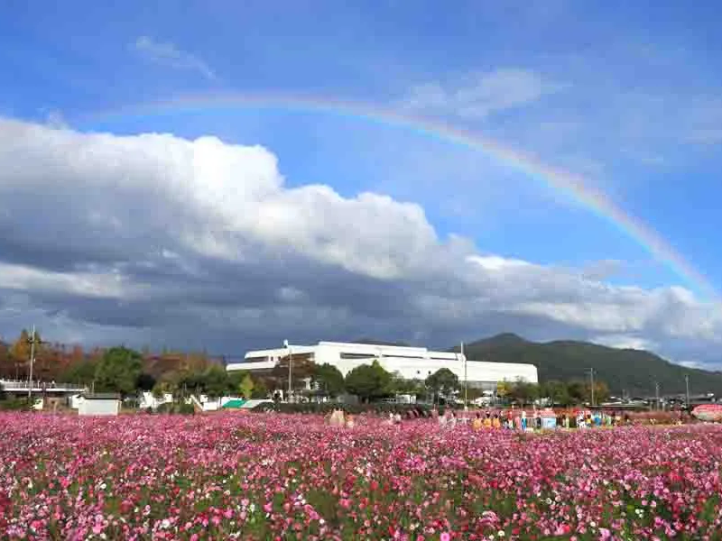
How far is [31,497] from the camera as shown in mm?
10795

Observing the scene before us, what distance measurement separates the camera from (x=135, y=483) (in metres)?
11.9

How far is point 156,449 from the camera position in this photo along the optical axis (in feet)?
57.6

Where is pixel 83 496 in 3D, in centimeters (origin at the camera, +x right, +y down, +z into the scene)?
(-430, 350, 1153)

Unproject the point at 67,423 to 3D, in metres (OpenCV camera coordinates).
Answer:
(-11.33, 5.91, 28.72)

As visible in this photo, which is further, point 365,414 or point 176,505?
point 365,414

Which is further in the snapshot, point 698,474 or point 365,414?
point 365,414

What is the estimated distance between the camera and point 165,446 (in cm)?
1868

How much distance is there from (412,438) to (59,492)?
458 inches

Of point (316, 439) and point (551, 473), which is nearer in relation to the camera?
point (551, 473)

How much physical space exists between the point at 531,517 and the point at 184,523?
4.32 m

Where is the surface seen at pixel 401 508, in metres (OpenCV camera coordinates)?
(0.54, 3.23, 10.10)

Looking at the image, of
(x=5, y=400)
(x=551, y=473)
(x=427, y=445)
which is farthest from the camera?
(x=5, y=400)

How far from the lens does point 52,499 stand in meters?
9.91

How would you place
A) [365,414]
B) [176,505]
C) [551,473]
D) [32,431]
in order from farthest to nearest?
1. [365,414]
2. [32,431]
3. [551,473]
4. [176,505]

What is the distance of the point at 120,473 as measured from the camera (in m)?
13.4

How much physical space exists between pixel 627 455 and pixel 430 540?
30.7 ft

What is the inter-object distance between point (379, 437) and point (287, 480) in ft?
28.9

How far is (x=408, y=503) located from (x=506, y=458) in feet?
19.1

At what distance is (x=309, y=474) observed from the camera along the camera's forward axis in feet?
42.9

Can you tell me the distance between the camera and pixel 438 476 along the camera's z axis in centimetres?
1361

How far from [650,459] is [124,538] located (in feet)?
34.4

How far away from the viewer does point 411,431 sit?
24.0m
